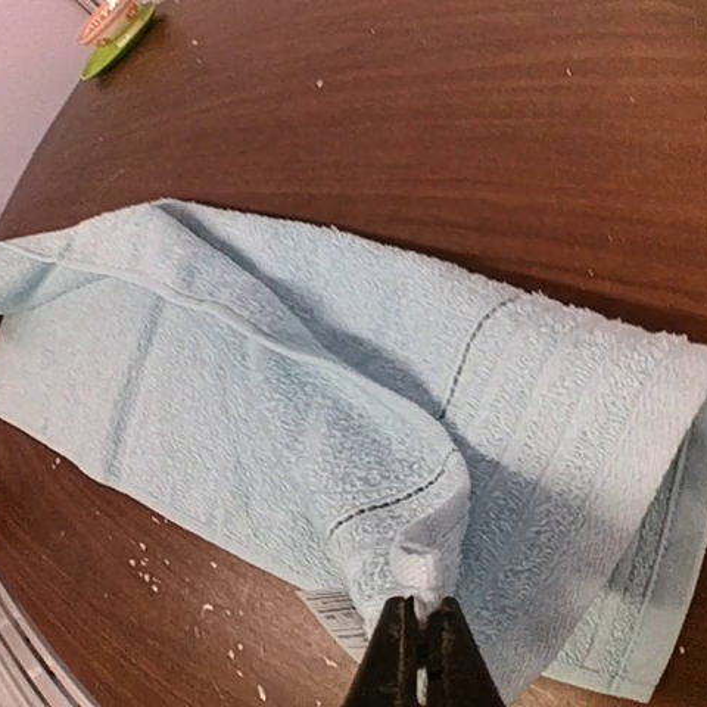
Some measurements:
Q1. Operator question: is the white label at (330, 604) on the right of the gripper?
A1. No.

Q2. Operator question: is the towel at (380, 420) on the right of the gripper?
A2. No.

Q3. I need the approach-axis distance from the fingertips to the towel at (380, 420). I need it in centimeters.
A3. 8.9 cm.

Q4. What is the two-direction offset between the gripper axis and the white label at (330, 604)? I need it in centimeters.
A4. 3.3 cm to the left / 6.6 cm down.

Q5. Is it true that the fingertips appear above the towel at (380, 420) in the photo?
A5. No.

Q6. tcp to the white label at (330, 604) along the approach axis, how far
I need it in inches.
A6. 2.1 in.

